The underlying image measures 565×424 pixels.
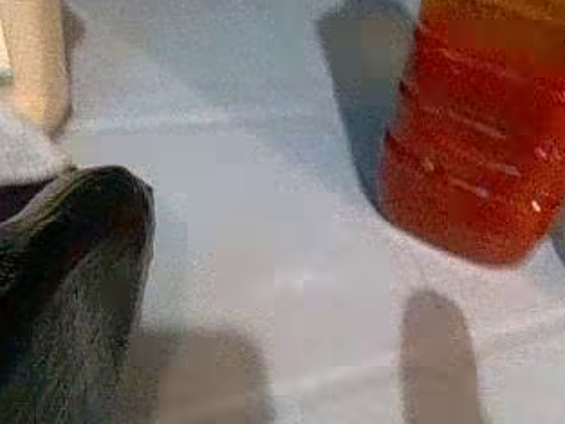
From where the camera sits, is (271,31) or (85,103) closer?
(85,103)

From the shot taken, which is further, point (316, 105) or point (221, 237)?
point (316, 105)

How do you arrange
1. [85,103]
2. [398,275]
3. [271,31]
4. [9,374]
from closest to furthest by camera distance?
[9,374]
[398,275]
[85,103]
[271,31]

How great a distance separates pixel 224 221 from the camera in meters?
0.196

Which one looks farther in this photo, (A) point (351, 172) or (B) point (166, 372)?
(A) point (351, 172)

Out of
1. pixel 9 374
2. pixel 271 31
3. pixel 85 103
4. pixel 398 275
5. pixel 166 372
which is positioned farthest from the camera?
pixel 271 31

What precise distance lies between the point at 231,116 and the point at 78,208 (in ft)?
0.517

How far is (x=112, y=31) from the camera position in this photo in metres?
0.276

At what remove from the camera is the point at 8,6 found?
0.574 ft

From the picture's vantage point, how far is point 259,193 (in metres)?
0.207

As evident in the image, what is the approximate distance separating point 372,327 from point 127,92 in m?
0.118

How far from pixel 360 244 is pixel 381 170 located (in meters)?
0.026

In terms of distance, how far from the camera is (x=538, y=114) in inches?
6.89

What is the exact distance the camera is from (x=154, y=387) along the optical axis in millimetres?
154

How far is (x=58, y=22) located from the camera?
0.635 feet

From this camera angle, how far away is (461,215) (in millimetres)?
193

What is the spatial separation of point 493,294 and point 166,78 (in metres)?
0.132

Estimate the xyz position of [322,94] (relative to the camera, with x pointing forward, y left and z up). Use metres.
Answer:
(0.260, -0.014, 0.042)

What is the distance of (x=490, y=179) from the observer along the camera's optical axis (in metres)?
0.188

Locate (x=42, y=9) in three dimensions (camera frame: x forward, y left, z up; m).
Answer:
(0.182, 0.059, 0.050)

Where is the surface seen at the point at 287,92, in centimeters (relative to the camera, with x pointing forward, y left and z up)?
(25.7, -0.2, 4.2)

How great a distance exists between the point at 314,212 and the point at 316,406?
0.212 ft

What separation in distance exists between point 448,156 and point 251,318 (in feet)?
0.220
